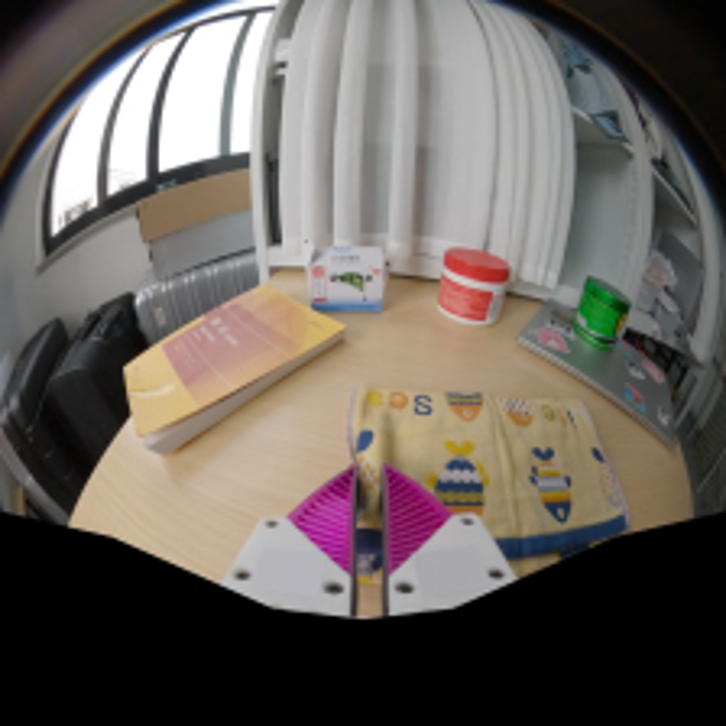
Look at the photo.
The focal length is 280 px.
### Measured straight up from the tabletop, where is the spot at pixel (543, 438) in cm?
About 0.0 centimetres

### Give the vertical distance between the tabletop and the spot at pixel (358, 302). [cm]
About 1.6 centimetres

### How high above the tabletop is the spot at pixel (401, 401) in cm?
About 0.0 centimetres

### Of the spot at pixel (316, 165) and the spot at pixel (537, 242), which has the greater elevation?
The spot at pixel (316, 165)

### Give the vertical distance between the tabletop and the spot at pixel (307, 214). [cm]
About 12.6 centimetres

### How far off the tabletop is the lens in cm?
About 18.6 centimetres

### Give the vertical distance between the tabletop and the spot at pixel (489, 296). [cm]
About 4.8 centimetres

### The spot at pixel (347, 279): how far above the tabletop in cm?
About 4.7 centimetres

